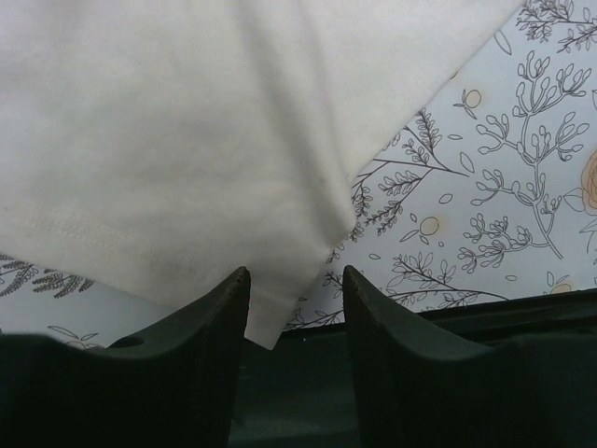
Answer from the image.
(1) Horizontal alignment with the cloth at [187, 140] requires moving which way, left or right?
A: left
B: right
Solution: A
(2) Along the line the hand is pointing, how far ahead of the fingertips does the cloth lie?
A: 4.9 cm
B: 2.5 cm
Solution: B
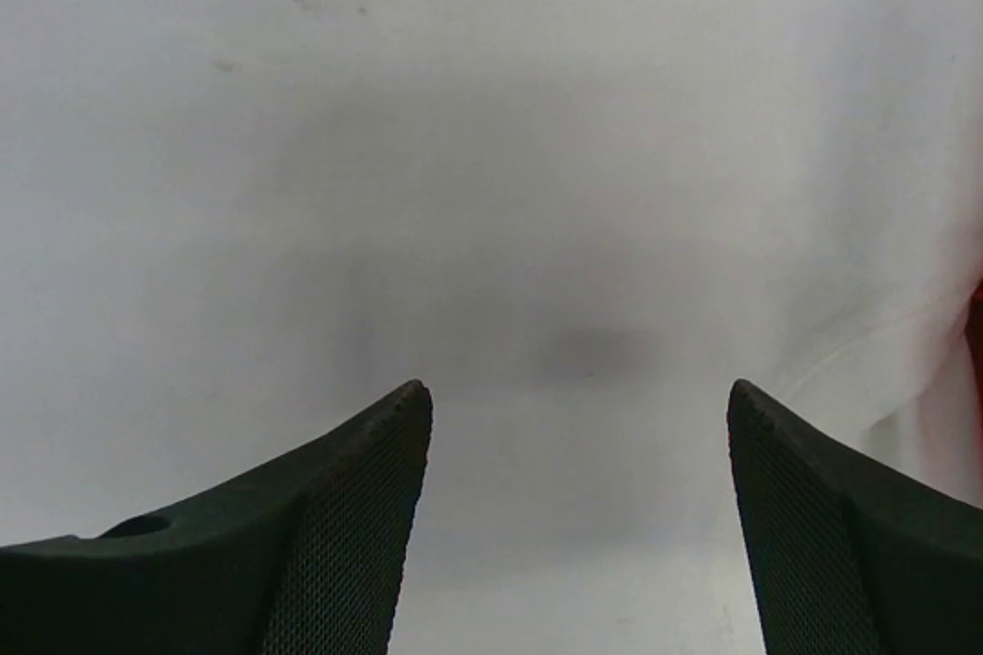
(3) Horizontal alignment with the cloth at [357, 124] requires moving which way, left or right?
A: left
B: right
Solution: A
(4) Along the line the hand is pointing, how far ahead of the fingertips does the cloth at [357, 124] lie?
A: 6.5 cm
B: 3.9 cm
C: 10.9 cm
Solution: A
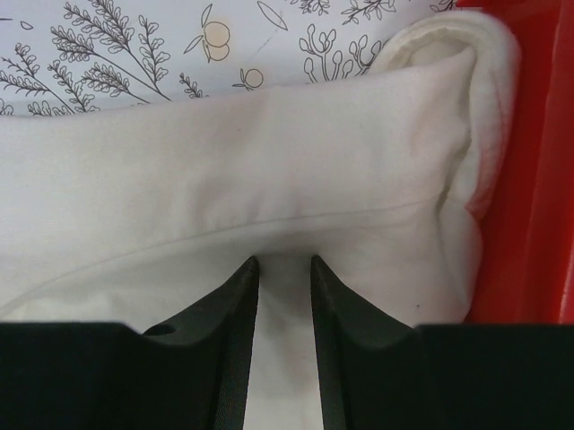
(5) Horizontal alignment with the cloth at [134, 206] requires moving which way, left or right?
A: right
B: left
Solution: B
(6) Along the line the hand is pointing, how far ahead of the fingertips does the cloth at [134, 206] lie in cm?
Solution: 1.0 cm
